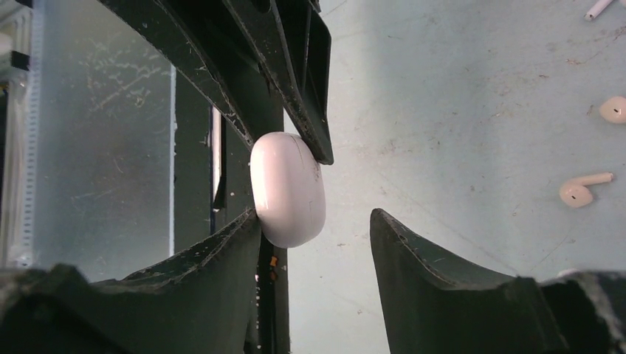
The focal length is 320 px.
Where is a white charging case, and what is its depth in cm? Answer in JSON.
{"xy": [286, 172], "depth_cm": 13.6}
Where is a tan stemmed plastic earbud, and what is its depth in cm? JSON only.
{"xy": [576, 197], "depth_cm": 20.3}
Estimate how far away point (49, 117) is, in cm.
53.5
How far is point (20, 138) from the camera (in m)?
0.579
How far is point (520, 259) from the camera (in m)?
0.224
